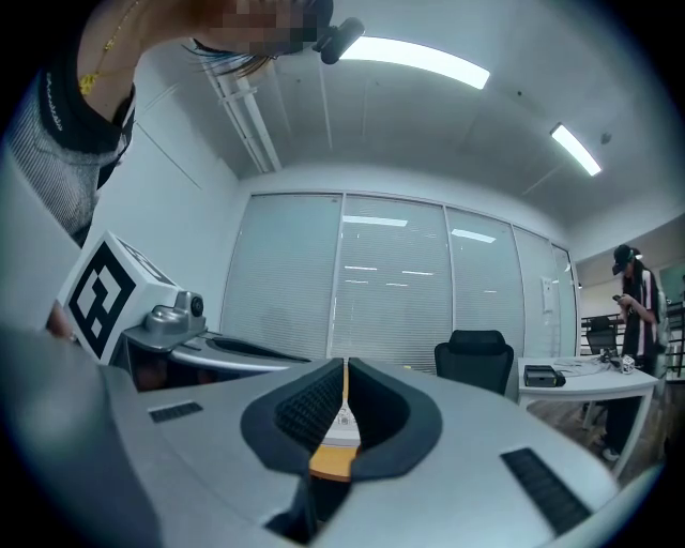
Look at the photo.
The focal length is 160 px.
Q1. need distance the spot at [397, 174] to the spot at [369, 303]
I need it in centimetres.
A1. about 144.8 cm

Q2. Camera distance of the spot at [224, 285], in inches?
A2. about 53.8 in

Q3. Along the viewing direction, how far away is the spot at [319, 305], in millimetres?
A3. about 1334 mm

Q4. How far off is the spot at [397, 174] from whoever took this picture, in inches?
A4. about 63.0 in

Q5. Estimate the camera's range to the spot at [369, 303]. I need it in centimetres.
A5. about 132.8 cm

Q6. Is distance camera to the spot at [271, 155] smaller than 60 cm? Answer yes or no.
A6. no

